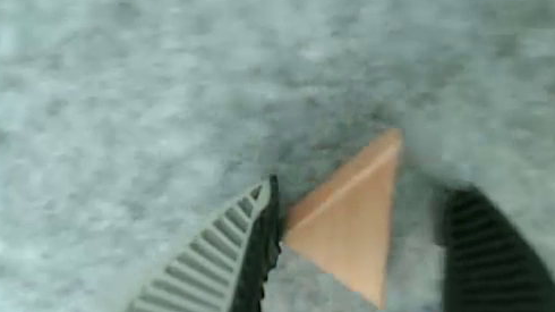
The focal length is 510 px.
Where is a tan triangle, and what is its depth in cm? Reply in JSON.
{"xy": [339, 225], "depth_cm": 11.2}
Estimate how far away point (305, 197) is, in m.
0.115
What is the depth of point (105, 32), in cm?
9.4
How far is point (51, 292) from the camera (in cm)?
12.8
